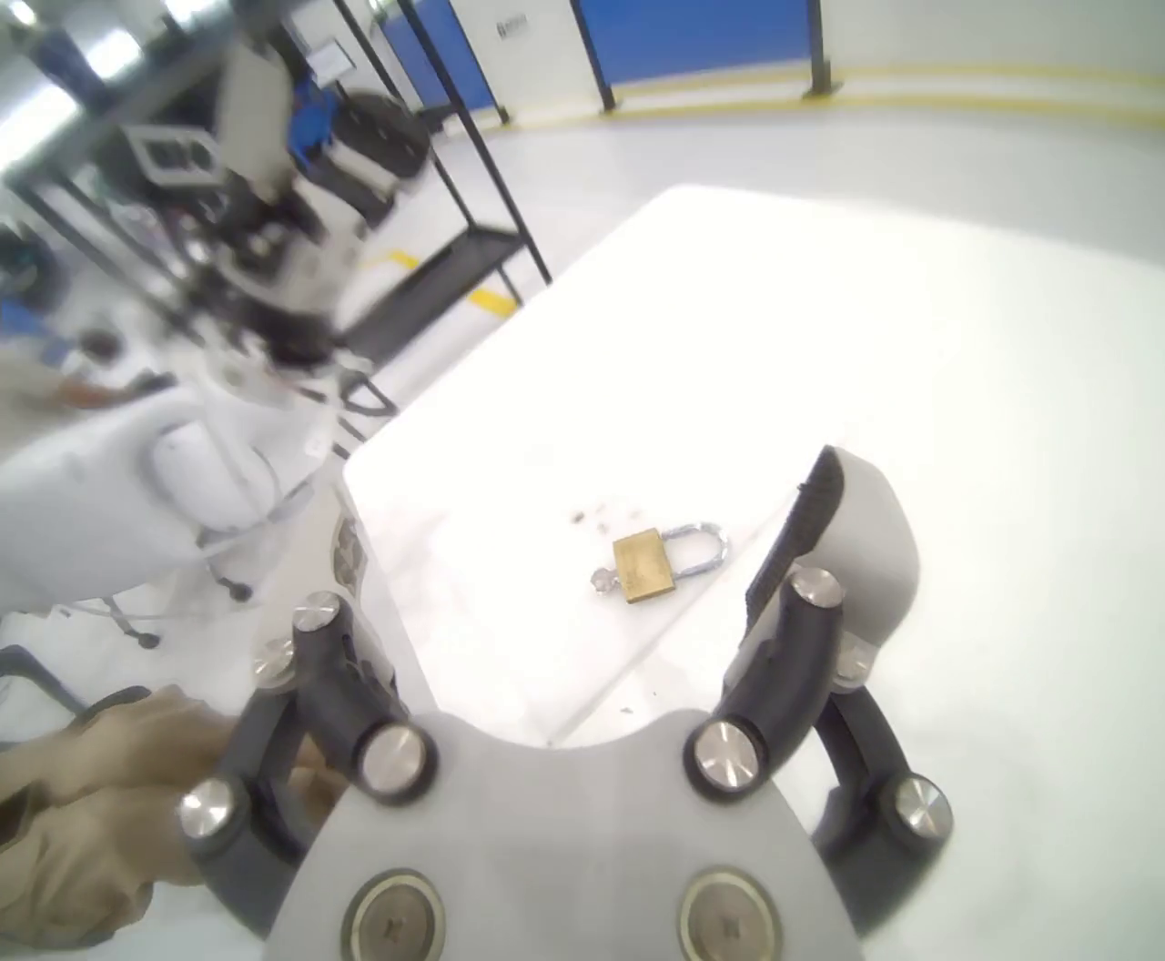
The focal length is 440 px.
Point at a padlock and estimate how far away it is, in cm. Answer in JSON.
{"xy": [644, 571], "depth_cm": 30.1}
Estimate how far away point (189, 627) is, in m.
1.452
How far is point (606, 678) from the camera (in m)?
0.279
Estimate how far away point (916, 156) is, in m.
1.346
